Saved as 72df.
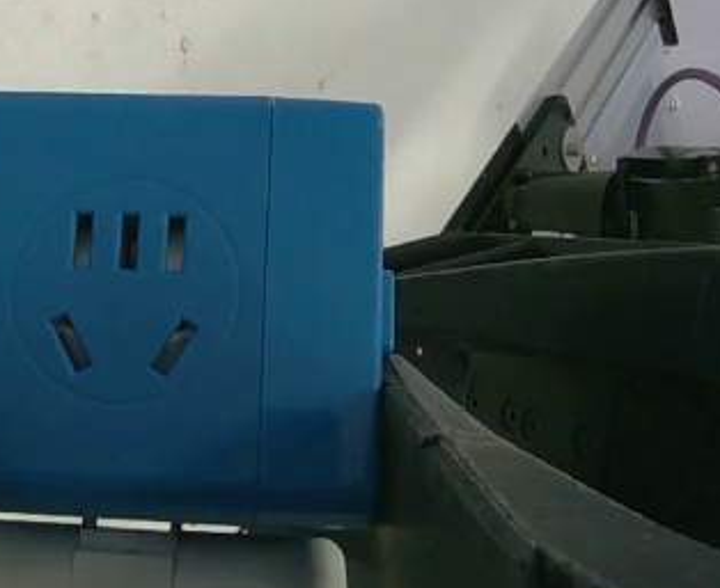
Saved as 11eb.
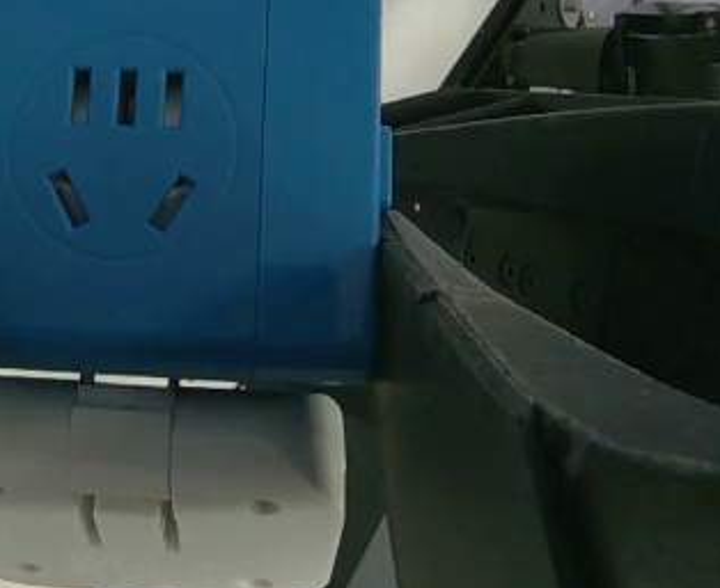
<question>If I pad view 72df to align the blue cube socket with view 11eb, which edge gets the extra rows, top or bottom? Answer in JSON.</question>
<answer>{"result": "bottom"}</answer>
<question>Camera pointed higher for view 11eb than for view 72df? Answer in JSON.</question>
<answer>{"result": "no"}</answer>
